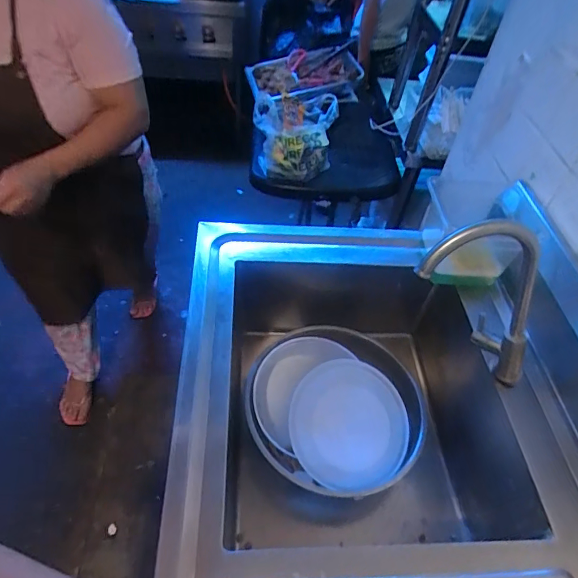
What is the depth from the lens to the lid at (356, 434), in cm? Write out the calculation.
Edges: (348, 358), (348, 493)
True size parallel to the image plane: about 22.5 cm
Size in the image = 493 - 358 = 135 px
Focal length: about 440 px
Distance from the camera = focal length * true size / size in the image = 440 * 22.5 / 135 = 73.3 cm
